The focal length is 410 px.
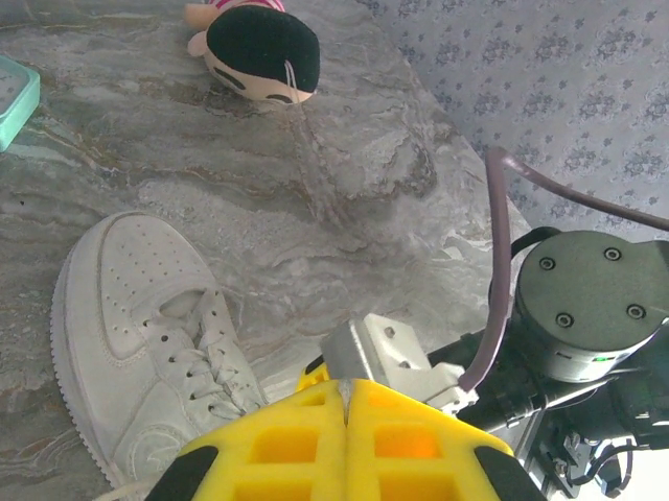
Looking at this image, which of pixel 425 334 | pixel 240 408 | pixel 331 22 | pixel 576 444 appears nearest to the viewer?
pixel 240 408

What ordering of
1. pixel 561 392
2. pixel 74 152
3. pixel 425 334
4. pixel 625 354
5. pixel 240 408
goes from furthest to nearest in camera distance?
pixel 425 334
pixel 74 152
pixel 561 392
pixel 240 408
pixel 625 354

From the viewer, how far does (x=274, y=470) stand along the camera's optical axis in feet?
0.191

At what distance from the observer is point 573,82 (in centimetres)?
64.0

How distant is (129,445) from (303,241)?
0.233 m

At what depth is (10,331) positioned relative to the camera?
24.4 cm

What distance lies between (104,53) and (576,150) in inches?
26.75

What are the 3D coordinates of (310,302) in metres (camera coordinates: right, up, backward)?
(-0.026, -0.046, -0.374)

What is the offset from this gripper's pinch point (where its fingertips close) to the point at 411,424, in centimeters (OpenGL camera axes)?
(1.1, 0.5, 2.2)

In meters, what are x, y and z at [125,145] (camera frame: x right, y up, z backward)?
(-0.179, 0.089, -0.341)

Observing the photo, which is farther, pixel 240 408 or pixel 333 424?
pixel 240 408

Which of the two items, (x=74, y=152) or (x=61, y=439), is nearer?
(x=61, y=439)

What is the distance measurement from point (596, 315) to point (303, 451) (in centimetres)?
15.0

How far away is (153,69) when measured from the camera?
1.287ft

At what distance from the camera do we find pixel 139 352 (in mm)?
226

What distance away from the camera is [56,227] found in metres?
0.284

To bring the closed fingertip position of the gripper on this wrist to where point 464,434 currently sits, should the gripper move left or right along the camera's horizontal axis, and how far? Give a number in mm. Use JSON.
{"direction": "right", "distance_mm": 19}

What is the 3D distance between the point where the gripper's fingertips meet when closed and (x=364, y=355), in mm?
97

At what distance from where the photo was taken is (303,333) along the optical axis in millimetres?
355

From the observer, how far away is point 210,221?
13.93 inches

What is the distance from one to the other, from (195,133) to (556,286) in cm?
33.6

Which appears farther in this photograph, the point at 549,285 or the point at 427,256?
the point at 427,256

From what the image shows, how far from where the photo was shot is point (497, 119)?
0.731m

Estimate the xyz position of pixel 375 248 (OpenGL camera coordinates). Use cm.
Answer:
(4.0, 0.2, -45.2)

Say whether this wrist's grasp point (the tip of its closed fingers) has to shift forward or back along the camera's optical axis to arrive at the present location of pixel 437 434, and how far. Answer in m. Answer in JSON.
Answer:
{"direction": "back", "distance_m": 0.025}

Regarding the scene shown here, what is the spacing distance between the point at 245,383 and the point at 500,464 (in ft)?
0.597

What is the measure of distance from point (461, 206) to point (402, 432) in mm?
553
